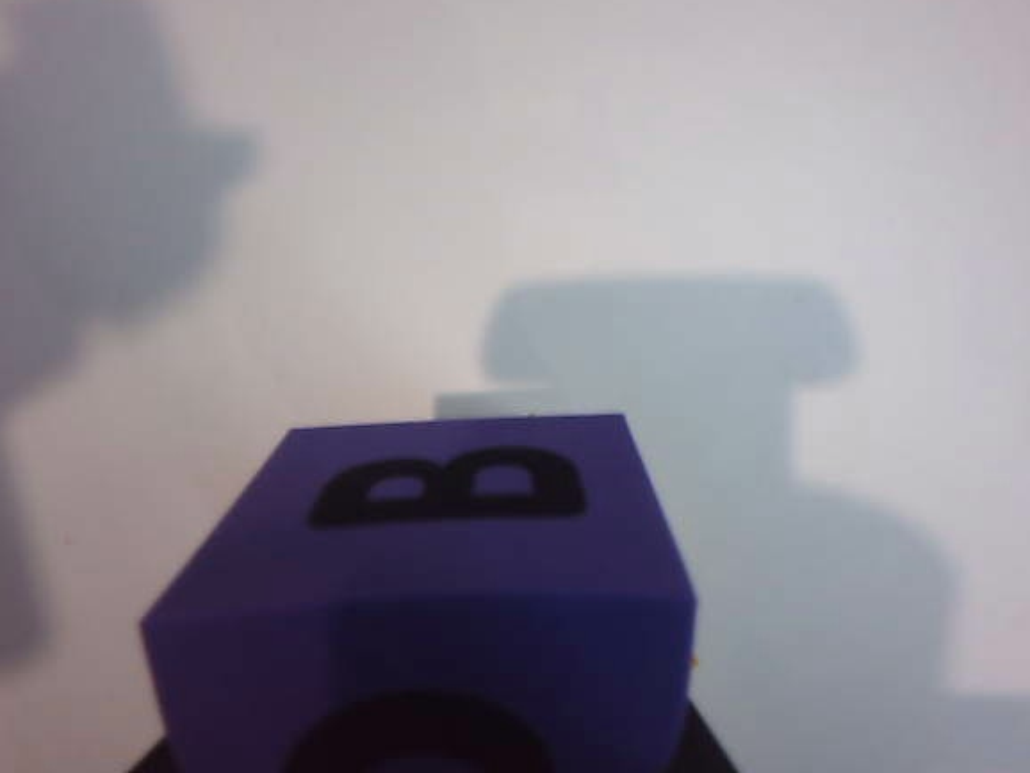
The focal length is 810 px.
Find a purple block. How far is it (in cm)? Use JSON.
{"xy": [428, 604], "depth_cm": 7.9}
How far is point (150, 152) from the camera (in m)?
0.22
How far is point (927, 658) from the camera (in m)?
0.17
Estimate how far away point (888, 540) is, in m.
0.18
